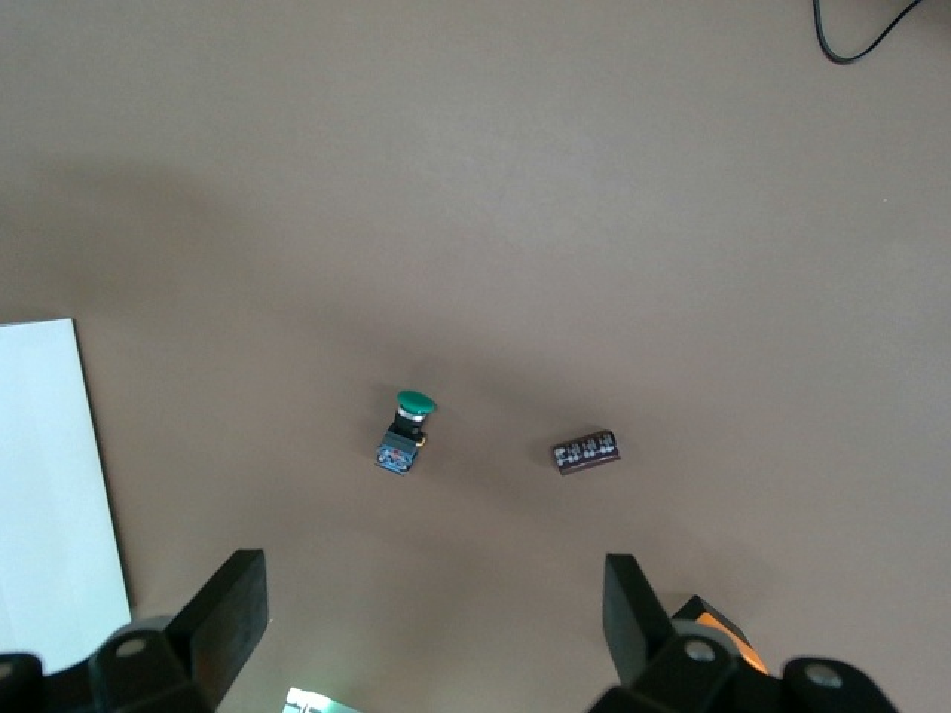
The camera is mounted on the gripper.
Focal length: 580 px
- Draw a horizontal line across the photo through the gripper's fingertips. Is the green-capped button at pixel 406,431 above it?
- Yes.
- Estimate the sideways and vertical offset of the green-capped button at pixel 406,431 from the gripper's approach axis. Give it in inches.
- To center the green-capped button at pixel 406,431 on the tool axis, the gripper moves 2.3 in left and 2.4 in down.
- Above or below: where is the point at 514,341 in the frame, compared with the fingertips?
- The point at 514,341 appears above the fingertips in the frame.
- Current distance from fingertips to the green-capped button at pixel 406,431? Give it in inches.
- From the fingertips, the distance to the green-capped button at pixel 406,431 comes to 16.3 in.
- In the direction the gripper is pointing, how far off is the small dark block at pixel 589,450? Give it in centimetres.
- The fingertips would draw level with the small dark block at pixel 589,450 after a forward move of 39.4 cm.
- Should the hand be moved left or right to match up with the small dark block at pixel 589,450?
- With respect to the fingers, the small dark block at pixel 589,450 is located on the right.
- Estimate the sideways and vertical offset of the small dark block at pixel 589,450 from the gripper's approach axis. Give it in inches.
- The sideways and vertical offset from the gripper's axis to the small dark block at pixel 589,450 is 4.8 in right and 3.0 in down.
